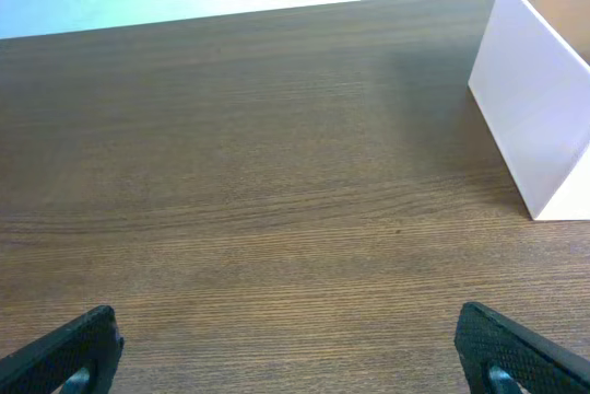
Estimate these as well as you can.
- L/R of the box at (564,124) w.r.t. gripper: Right
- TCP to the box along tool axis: 16 cm
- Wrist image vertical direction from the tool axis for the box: Up
